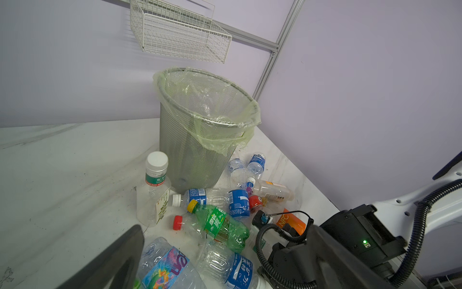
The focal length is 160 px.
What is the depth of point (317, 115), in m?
0.784
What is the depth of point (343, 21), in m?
0.657
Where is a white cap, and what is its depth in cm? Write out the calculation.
Pixel: (157, 159)
Endpoints: (156, 151), (156, 171)
Size in the image = 171 - 151 = 20 px
Physical size ~ 3.9 cm
Distance from the camera = focal length * physical size / size in the image = 160 * 3.9 / 20 = 31.2 cm
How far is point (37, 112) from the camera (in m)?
0.506
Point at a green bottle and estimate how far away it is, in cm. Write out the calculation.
Pixel: (230, 232)
Endpoints: (188, 204), (245, 242)
Size in the image = sqrt((245 - 188)**2 + (242 - 204)**2) = 69 px
Physical size ~ 16.2 cm
Distance from the camera = focal length * physical size / size in the image = 160 * 16.2 / 69 = 37.6 cm
